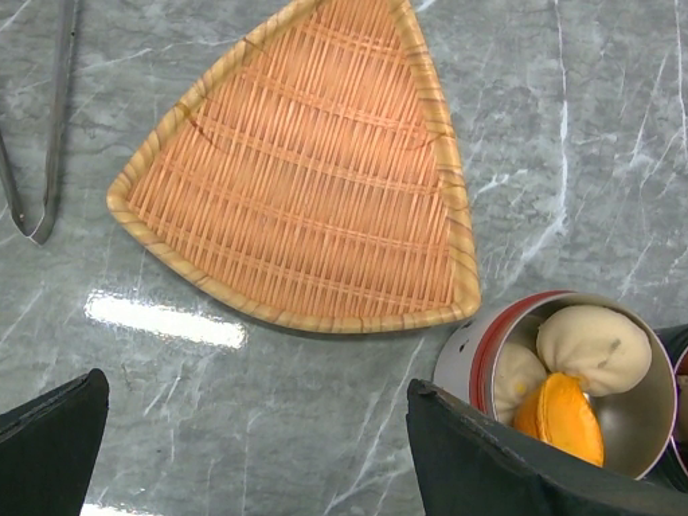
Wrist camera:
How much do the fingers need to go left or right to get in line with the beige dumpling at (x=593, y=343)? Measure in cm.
Roughly 17.6 cm to the right for the beige dumpling at (x=593, y=343).

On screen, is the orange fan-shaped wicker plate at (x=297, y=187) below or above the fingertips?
The orange fan-shaped wicker plate at (x=297, y=187) appears above the fingertips in the photo.

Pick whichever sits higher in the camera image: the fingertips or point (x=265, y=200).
Point (x=265, y=200) is higher in the camera image.

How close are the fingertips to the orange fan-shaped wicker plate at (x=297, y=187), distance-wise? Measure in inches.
8.9 in.

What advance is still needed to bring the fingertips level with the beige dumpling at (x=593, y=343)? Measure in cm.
9.3 cm or so.

